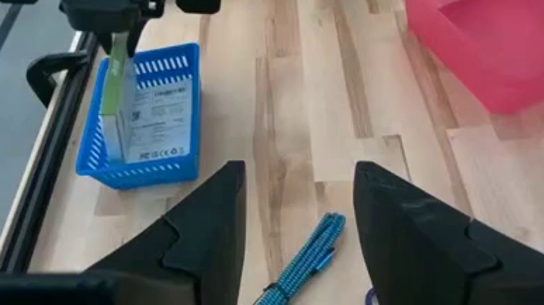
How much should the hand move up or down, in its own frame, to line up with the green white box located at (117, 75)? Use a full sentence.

For the arm to point straight at the green white box located at (117, 75), its up/down shift in gripper coordinates is 7.0 cm down.

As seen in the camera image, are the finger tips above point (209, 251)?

Yes.

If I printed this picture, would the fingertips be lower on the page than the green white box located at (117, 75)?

Yes.

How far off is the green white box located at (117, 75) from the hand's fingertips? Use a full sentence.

Distance from the claw tips to the green white box located at (117, 75) is estimated at 36.0 cm.

